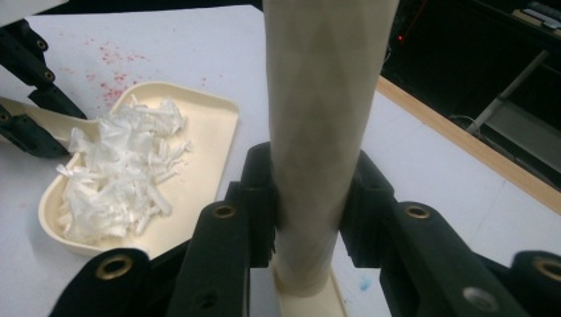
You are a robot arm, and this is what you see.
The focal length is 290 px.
Which is the more faraway one, the dustpan at (204, 132) or the surface at (336, 103)? Format: JSON
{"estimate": "dustpan at (204, 132)"}
From the camera's point of view, which is nearer: the surface at (308, 260) or the surface at (502, 210)? Format: JSON
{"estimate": "surface at (308, 260)"}
Figure out whether the surface at (283, 276) or the surface at (138, 24) is nearer the camera. Format: JSON
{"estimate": "surface at (283, 276)"}
